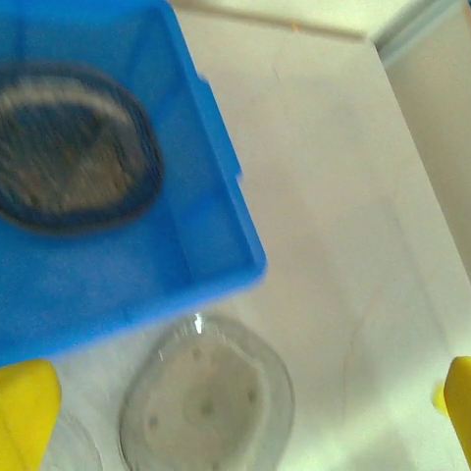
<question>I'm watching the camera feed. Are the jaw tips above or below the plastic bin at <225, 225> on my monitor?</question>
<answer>In the photo, the jaw tips are below the plastic bin at <225, 225>.</answer>
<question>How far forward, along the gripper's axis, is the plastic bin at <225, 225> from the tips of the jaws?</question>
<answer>The axial distance from the jaws to the plastic bin at <225, 225> is 0.197 meters.</answer>
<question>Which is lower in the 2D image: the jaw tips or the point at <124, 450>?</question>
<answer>The point at <124, 450> is lower in the 2D image.</answer>
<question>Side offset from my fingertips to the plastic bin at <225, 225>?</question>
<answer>Lining my fingers up with the plastic bin at <225, 225> takes a sideways move of 0.018 meters to the left.</answer>
